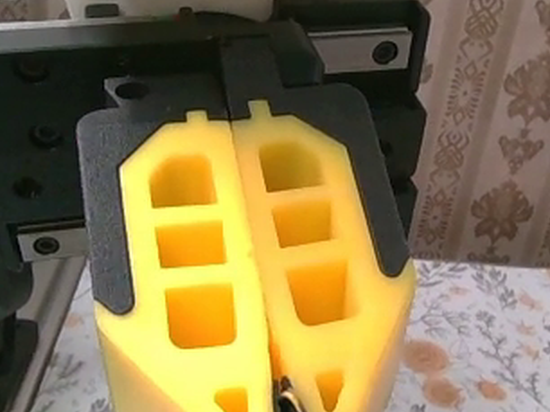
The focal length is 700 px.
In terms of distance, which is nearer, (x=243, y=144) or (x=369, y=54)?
(x=243, y=144)

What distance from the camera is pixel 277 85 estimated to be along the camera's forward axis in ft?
0.431

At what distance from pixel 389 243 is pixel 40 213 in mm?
81

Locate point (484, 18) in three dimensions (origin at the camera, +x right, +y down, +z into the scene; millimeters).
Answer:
(194, -173, 640)

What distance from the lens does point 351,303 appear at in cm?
11.4

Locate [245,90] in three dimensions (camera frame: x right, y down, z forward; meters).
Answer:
(-0.005, -0.021, 0.130)

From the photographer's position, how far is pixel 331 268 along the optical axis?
114 millimetres

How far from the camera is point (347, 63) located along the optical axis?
15.9 centimetres

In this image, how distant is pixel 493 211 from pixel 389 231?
653 mm

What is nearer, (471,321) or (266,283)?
(266,283)

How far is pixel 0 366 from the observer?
0.435 metres

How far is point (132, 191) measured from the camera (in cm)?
11.5

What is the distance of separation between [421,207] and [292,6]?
1.949 ft

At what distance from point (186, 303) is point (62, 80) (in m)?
0.055

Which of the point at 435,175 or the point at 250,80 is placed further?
the point at 435,175

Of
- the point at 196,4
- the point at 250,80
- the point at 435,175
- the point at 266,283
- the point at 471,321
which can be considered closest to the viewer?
the point at 266,283

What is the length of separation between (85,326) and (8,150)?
0.401 m

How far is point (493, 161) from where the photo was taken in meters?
0.707

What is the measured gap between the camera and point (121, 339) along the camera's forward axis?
4.08 inches

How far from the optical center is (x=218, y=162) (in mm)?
120

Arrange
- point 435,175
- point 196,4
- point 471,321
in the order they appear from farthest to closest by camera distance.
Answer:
point 435,175
point 471,321
point 196,4

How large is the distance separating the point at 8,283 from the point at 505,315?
408 millimetres

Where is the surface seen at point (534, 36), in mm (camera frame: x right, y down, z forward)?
(245, -159, 648)
